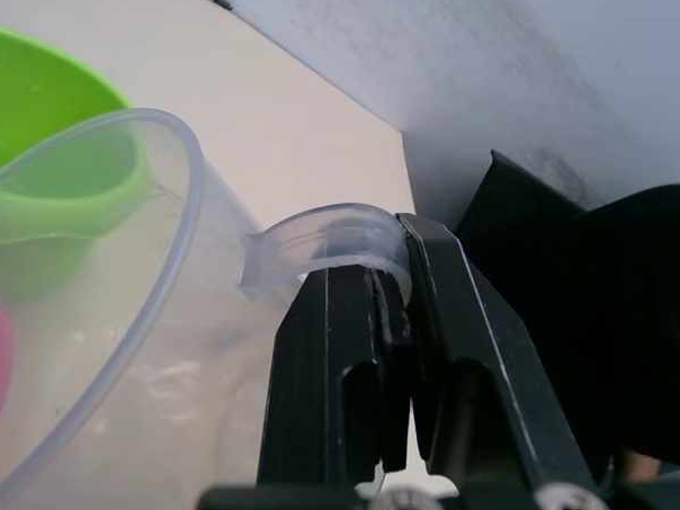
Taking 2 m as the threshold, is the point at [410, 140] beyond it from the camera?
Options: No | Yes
No
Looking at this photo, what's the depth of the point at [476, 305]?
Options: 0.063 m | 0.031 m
0.063 m
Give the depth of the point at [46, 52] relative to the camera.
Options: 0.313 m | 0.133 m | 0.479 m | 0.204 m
0.204 m
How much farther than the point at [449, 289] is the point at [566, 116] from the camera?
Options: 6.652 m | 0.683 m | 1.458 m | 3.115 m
0.683 m
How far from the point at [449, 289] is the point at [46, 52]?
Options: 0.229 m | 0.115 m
0.229 m
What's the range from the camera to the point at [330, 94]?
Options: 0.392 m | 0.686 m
0.686 m
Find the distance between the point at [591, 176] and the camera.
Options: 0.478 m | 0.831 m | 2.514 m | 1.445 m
0.831 m
